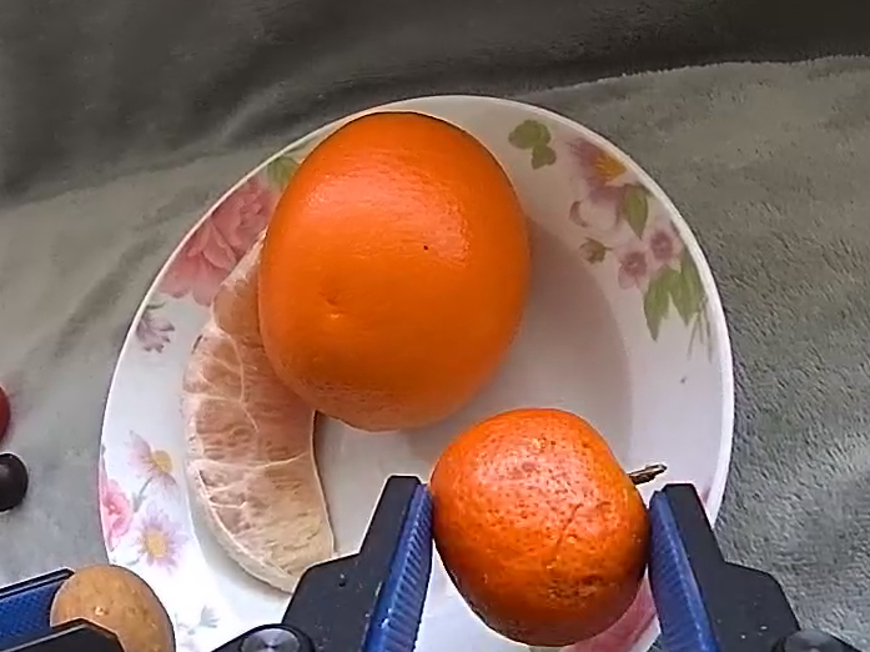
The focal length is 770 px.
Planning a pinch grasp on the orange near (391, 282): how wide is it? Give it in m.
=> 0.06m
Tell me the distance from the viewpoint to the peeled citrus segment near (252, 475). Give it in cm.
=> 19cm
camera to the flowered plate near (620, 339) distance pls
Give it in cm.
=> 18cm
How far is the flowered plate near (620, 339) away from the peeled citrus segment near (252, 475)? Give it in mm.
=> 103mm
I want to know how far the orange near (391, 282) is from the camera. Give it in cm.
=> 16cm
